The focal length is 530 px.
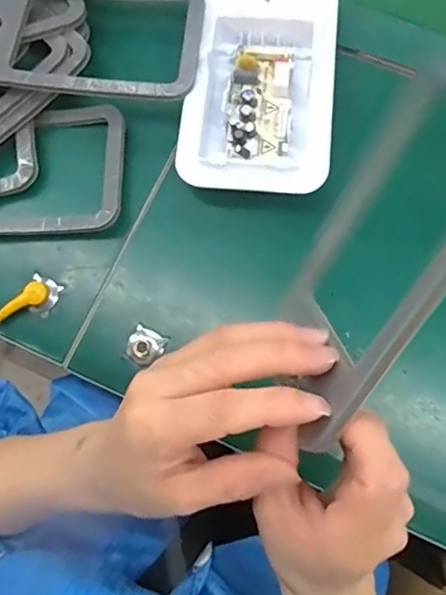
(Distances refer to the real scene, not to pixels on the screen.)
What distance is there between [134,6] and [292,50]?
0.130 meters

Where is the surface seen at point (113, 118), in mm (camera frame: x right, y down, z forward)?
(-78, -132, 383)

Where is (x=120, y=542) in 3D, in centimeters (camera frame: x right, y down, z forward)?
(-7.7, 18.8, 42.4)

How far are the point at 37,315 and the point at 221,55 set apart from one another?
0.770ft

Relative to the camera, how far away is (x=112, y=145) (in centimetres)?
37.8

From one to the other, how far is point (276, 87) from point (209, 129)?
60mm

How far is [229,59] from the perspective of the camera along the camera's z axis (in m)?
0.392

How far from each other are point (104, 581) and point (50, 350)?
0.149 m

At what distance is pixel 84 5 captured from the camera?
399 millimetres

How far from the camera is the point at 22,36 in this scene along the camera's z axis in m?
0.386

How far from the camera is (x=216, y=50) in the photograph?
38.9 centimetres

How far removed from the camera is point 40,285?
1.217 ft

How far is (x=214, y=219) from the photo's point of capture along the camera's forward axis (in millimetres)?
374

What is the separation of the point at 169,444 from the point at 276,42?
1.025 feet

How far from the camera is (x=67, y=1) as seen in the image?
397 millimetres

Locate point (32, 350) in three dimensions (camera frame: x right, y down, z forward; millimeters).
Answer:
(-129, 34, 371)

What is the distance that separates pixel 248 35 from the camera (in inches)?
15.15
